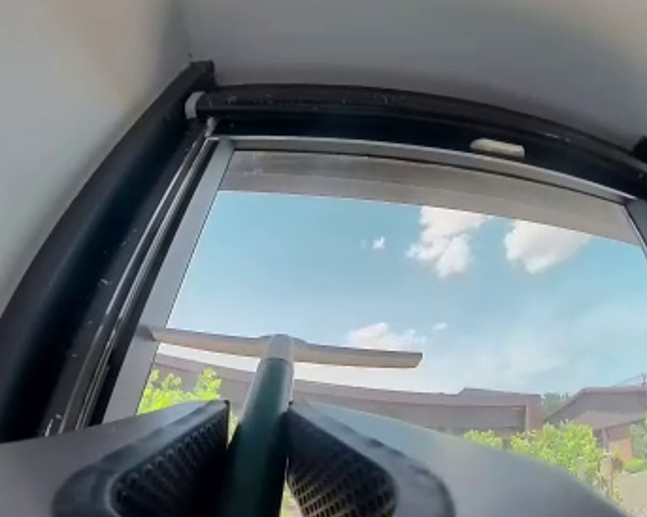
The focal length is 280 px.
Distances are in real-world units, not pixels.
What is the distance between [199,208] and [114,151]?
0.402 feet

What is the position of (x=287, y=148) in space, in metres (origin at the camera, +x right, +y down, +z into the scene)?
(-0.053, -0.178, 0.440)

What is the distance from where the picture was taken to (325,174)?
0.441 m

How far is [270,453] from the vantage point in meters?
0.090

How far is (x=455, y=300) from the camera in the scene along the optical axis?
344 mm

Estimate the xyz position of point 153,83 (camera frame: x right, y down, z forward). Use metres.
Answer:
(-0.223, -0.246, 0.311)

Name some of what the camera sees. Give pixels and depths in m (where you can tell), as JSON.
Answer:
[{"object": "blade", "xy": [283, 344]}, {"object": "handle", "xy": [251, 451], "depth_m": 0.089}]

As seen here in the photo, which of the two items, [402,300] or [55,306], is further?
[402,300]

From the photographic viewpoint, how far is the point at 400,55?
40.0cm

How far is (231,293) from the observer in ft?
1.050

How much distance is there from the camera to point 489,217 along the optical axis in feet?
1.379

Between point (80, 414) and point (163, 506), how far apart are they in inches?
6.58

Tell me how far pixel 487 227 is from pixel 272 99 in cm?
35.1

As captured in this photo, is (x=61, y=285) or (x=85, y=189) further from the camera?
(x=85, y=189)

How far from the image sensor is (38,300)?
15.0 centimetres

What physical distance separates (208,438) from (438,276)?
1.104ft

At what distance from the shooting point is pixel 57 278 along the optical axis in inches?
6.51

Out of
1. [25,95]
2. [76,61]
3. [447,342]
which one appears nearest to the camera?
[25,95]
